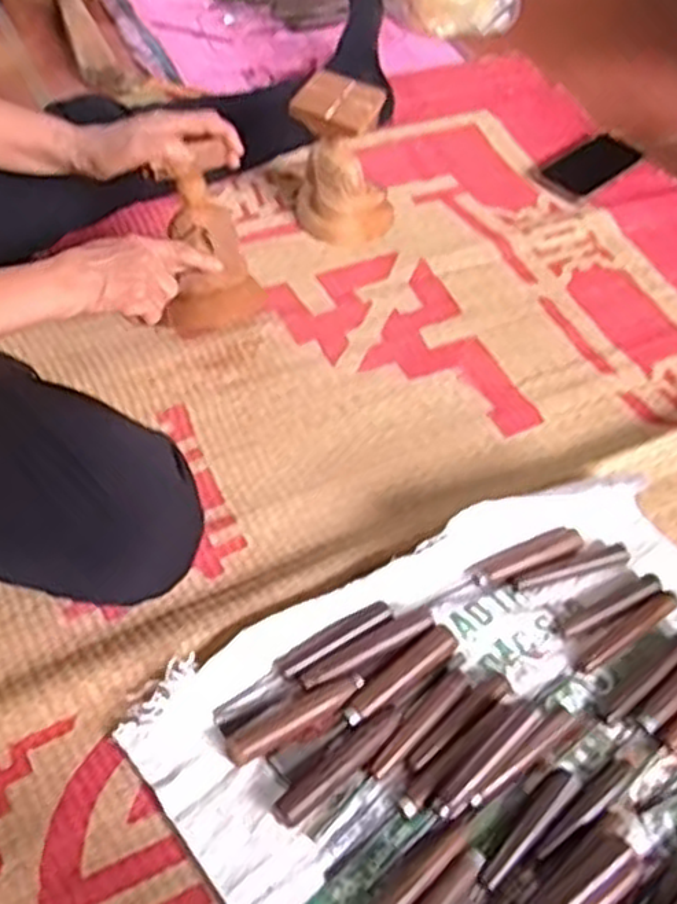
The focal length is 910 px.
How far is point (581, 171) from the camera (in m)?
1.149
